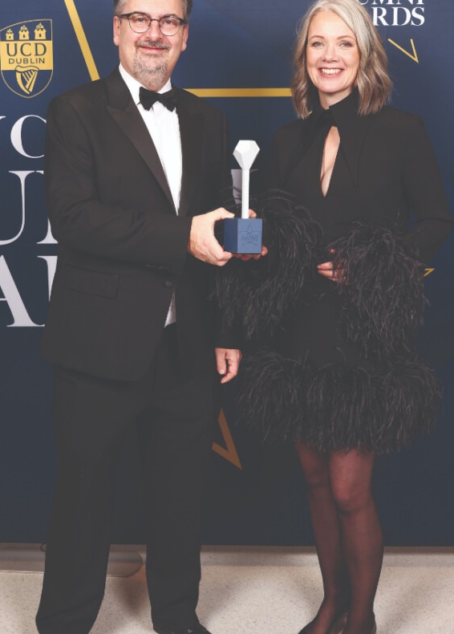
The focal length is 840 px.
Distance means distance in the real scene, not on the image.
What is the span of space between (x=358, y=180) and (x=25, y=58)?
4.30ft

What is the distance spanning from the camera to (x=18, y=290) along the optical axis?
9.49 feet

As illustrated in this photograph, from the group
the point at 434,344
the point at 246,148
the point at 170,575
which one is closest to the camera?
the point at 246,148

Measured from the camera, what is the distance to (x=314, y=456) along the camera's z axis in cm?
225

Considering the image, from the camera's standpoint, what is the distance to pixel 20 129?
282cm

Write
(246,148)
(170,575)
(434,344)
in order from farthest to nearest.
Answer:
(434,344), (170,575), (246,148)

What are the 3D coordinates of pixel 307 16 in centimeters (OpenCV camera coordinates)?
(20, -76, 215)

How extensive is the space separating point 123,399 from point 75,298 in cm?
29

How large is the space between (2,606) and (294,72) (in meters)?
1.84

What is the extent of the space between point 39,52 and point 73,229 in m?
1.04

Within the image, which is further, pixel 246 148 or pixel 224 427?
pixel 224 427

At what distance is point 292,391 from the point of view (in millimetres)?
2104

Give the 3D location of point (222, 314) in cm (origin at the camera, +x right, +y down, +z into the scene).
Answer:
(-1, -1, 217)

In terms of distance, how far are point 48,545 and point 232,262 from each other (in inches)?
35.7

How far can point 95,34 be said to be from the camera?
2.77m

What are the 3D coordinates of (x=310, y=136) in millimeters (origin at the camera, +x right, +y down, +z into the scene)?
(216, -470, 2206)

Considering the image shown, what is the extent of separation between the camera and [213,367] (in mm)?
2328

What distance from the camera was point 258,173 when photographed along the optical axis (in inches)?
97.5

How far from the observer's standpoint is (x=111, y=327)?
2.08 meters

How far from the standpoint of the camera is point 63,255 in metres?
2.16

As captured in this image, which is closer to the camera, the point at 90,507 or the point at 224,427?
the point at 90,507

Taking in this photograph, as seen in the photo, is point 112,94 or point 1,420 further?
point 1,420

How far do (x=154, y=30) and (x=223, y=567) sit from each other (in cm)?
182
